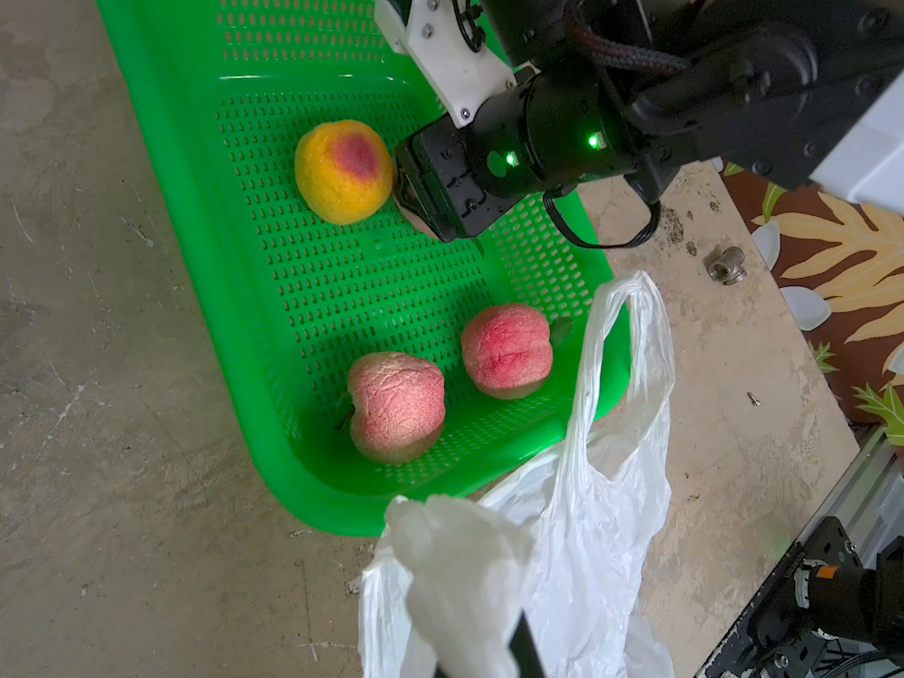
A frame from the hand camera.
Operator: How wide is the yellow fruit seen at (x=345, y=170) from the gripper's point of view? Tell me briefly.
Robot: The real width of the yellow fruit seen at (x=345, y=170) is roughly 6.8cm.
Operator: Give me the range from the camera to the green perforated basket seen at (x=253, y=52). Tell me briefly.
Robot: The range from the camera to the green perforated basket seen at (x=253, y=52) is 34.0cm.
